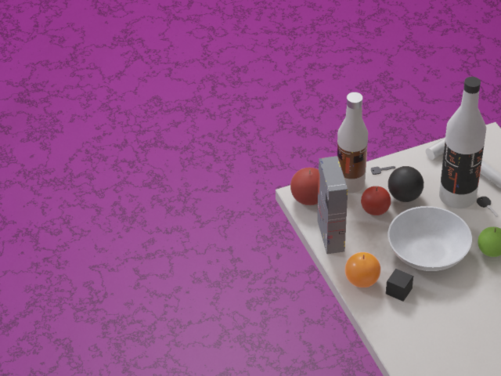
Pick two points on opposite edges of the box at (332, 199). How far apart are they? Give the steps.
Physical size ≈ 19.4 cm
Endpoints: (331, 253), (333, 157)
Size in pixels = √((333 − 331)² + (253 − 157)²) = 96 px
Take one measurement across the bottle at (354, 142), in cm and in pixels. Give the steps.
Physical size ≈ 5.9 cm
Endpoints: (337, 141), (367, 143)
Size in pixels = √((367 − 337)² + (143 − 141)²) = 30 px
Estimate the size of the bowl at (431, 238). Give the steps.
Physical size ≈ 15.9 cm
Endpoints: (388, 238), (471, 238)
Size in pixels = 471 − 388 = 83 px
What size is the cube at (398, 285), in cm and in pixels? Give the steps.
Physical size ≈ 4.9 cm
Endpoints: (394, 296), (404, 273)
Size in pixels = √((404 − 394)² + (296 − 273)²) = 25 px
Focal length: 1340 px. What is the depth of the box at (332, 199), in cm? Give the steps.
Depth = focal length × physical size ÷ size in pixels = 1340 × 19.4 ÷ 96 = 270.8 cm
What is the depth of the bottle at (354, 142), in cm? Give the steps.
Depth = focal length × physical size ÷ size in pixels = 1340 × 5.9 ÷ 30 = 263.5 cm
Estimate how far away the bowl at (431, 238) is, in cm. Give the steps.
Depth = focal length × physical size ÷ size in pixels = 1340 × 15.9 ÷ 83 = 256.7 cm
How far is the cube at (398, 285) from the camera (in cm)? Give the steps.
Depth = focal length × physical size ÷ size in pixels = 1340 × 4.9 ÷ 25 = 262.6 cm
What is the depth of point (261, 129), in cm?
378.1
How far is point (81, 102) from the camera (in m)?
3.877
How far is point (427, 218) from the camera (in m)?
2.649
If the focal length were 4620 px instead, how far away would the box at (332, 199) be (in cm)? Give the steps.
Depth = focal length × physical size ÷ size in pixels = 4620 × 19.4 ÷ 96 = 933.6 cm
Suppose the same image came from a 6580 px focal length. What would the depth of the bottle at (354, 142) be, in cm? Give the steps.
Depth = focal length × physical size ÷ size in pixels = 6580 × 5.9 ÷ 30 = 1294.1 cm
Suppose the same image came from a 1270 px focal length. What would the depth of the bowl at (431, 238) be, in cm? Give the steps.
Depth = focal length × physical size ÷ size in pixels = 1270 × 15.9 ÷ 83 = 243.3 cm
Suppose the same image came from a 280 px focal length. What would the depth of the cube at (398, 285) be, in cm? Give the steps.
Depth = focal length × physical size ÷ size in pixels = 280 × 4.9 ÷ 25 = 54.9 cm
